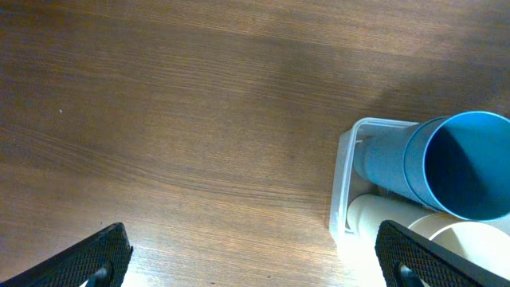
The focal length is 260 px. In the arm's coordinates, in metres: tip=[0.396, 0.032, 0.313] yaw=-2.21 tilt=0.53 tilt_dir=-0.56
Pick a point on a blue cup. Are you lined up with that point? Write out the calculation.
Blue cup: pixel (438, 160)
Where the gripper would land: (263, 180)
Error right in the picture ≈ 0.205 m
Error up in the picture ≈ 0.033 m
Picture right, in the arm's axes = (cos(yaw), sin(yaw)) = (cos(-2.21), sin(-2.21)) = (-0.597, -0.803)
Picture up, in the arm's axes = (-sin(yaw), cos(yaw)) = (0.803, -0.597)
Move = error right × picture right + error up × picture up = 0.205 × (-0.597, -0.803) + 0.033 × (0.803, -0.597) = (-0.096, -0.184) m
New position = tip + move = (0.396, 0.032) + (-0.096, -0.184) = (0.300, -0.152) m
Length of the move = √((-0.096)² + (-0.184)²) = 0.208 m
Lined up (within 0.02 m)? 0.208 ≥ 0.02, so no
